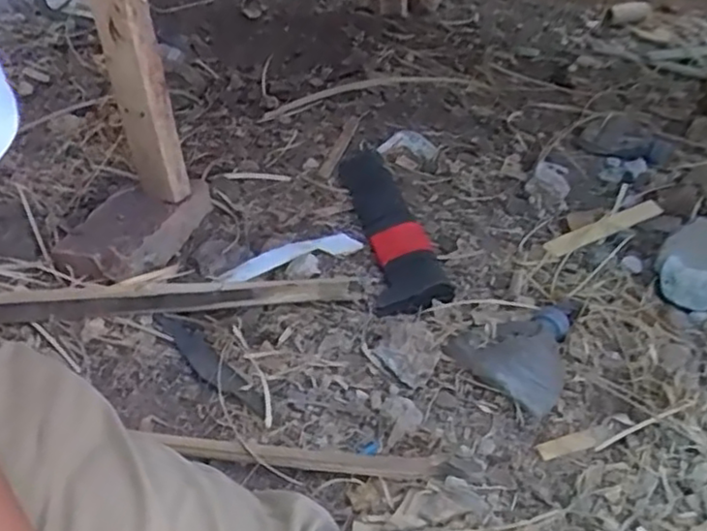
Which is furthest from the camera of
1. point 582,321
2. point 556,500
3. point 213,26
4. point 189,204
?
point 213,26

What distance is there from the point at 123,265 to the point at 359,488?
1.031 ft

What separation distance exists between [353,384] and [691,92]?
0.901 meters

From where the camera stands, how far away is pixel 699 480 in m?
0.530

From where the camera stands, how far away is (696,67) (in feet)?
4.096

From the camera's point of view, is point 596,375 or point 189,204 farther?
point 189,204

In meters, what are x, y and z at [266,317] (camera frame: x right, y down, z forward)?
(-0.084, 0.050, 0.669)

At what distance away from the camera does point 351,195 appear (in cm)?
83.2

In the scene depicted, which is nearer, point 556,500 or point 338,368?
point 556,500

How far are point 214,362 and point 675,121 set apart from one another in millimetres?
858

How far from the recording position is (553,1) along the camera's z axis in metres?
1.420

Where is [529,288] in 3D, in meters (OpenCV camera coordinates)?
(0.185, 0.024, 0.726)

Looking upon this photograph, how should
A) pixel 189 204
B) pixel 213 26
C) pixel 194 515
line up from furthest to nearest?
pixel 213 26
pixel 189 204
pixel 194 515

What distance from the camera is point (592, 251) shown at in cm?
77.6

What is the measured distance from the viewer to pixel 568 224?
2.699 ft

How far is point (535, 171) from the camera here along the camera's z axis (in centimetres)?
89.0

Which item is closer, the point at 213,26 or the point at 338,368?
the point at 338,368

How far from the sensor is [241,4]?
1319 millimetres

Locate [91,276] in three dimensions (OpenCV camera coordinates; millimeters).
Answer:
(-255, 11, 669)

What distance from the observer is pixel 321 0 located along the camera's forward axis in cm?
135.5

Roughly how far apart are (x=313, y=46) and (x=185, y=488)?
0.948 meters

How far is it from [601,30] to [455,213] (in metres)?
0.789

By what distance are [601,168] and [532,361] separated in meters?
0.436
